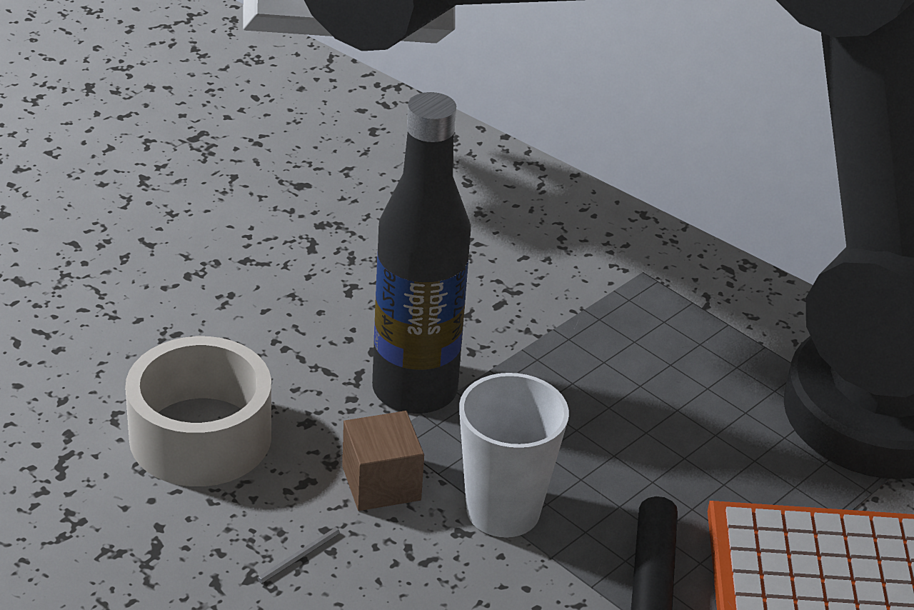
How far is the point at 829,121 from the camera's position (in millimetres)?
1622

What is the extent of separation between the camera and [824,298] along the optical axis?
3.963 feet

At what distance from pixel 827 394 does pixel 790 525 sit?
11.4 centimetres

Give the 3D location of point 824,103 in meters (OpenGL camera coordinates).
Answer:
(0.318, 0.175, -1.616)

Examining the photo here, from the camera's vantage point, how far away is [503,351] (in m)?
1.335

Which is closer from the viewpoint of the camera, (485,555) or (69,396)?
(485,555)

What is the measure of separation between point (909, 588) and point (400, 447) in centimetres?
32.9

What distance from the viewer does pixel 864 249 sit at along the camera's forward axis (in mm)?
1192

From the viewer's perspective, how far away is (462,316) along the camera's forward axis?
1.248 metres

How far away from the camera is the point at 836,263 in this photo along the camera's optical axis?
3.927 ft

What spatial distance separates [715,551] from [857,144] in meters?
0.269

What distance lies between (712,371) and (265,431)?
32.7cm

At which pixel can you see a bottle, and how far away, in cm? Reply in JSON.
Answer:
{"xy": [422, 268], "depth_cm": 119.7}

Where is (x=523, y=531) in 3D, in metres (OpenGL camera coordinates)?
(0.042, -0.144, -1.192)

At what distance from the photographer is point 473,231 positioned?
1443 millimetres

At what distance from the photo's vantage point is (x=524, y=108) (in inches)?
72.88

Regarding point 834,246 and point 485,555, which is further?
point 834,246

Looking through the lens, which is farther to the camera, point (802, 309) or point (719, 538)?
point (802, 309)
